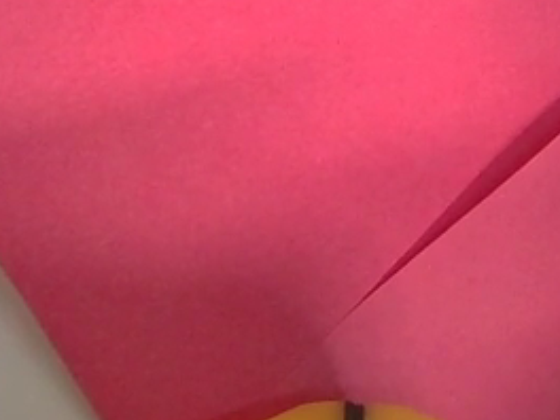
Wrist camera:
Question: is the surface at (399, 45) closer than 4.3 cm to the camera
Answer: No

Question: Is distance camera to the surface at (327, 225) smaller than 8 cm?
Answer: No

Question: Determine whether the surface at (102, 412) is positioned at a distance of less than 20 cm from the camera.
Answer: Yes

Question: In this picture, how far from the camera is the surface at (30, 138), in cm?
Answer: Around 8.8 cm

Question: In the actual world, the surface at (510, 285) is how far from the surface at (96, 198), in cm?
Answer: Around 5.4 cm

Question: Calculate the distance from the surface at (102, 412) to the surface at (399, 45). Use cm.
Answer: Around 5.6 cm

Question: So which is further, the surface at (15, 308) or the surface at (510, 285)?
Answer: The surface at (510, 285)

